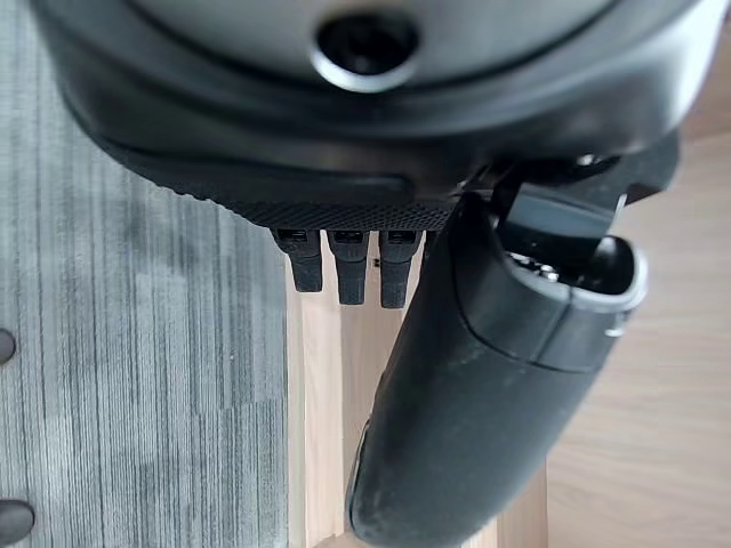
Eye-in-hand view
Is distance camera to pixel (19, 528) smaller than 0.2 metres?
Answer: No
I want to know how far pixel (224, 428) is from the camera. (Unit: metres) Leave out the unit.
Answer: 0.665
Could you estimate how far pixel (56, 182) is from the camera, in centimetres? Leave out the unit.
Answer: 50.6
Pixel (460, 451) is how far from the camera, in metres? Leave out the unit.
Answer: 0.068
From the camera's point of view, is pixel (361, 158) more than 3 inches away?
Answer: No
